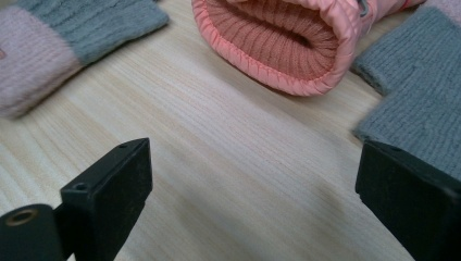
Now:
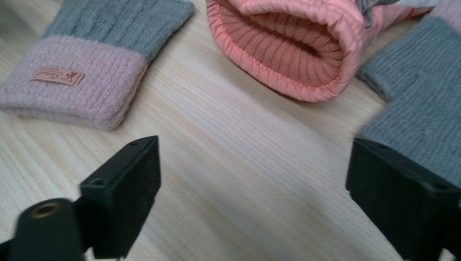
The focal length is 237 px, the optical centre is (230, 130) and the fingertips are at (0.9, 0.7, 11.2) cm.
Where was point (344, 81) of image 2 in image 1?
[338, 72]
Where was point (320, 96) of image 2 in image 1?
[313, 89]
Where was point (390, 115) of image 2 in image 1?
[388, 109]
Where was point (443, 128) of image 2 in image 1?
[443, 122]
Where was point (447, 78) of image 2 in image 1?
[445, 70]
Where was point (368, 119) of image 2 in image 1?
[364, 113]
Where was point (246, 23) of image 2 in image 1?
[233, 14]
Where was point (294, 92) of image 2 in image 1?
[285, 87]
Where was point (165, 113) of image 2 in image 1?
[148, 111]
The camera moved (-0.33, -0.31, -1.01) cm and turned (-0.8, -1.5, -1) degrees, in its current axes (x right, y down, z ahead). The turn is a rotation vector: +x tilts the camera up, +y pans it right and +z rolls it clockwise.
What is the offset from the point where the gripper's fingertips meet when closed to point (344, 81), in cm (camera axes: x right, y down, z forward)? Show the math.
Same point in image 1: (338, 72)
Lens distortion: small
Without the rotation = (338, 72) rotated by (0.8, 1.5, 1) degrees = (347, 70)
Shift in y = 70 - 81 = -11 px
Pixels from centre = 70 - 130 = -60 px
Depth = (focal length · move down - pixels from centre · move ahead) / shift = (237 · (-0.31) - (-60) · (-1.01)) / (-11) = (-73.47 - 60.6) / (-11) = -134.07 / (-11) = 12.2 cm
Right of the camera = (x - centre x) · depth / focal length = (344 - 230) · 12.2 / 237 = 5.9 cm
Down from the camera = (y - centre y) · depth / focal length = (81 - 130) · 12.2 / 237 = -2.5 cm
From the fingertips = (right, down, depth) - fingertips = (5.9, -2.5, 12.2) - (0.9, 0.7, 11.2) = (5.0, -3.2, 1.0) cm
Is that point where the fingertips would close? no
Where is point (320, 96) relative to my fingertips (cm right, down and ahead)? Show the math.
Same point in image 1: (313, 89)
Lens distortion: small
Without the rotation = (313, 89) rotated by (0.8, 1.5, 1) degrees = (321, 87)
Shift in y = 87 - 96 = -9 px, too small to triangulate
Estimated depth ≈ 12.6 cm
Right of the camera = (x - centre x) · depth / focal length = (320 - 230) · 12.6 / 237 = 4.8 cm
Down from the camera = (y - centre y) · depth / focal length = (96 - 130) · 12.6 / 237 = -1.8 cm
From the fingertips = (right, down, depth) - fingertips = (4.8, -1.8, 12.6) - (0.9, 0.7, 11.2) = (3.9, -2.5, 1.4) cm
Is that point where the fingertips would close? no
